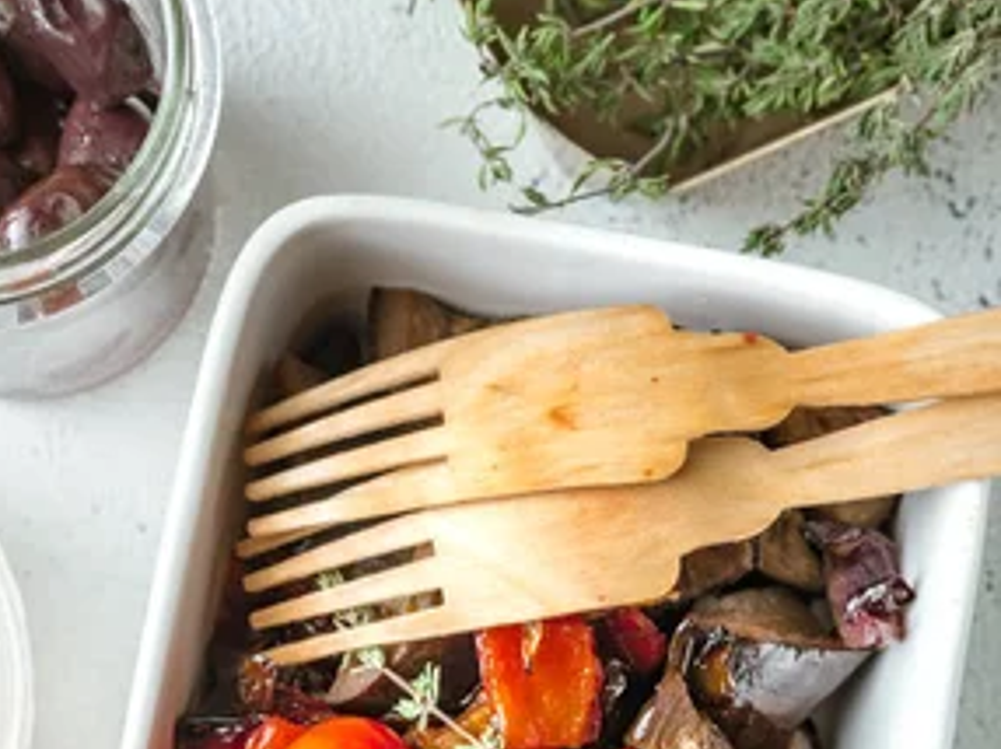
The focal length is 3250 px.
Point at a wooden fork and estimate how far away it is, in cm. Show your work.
Position in the image: (603, 530)
Opposite edges: (253, 621), (995, 432)
Size in pixels = sqrt((995 - 253)^2 + (621 - 432)^2) = 766 px
Physical size ≈ 13.8 cm
Depth = focal length * physical size / size in pixels = 3250 * 13.8 / 766 = 58.6 cm
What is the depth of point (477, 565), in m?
0.59
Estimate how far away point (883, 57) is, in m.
0.62
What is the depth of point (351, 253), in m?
0.61
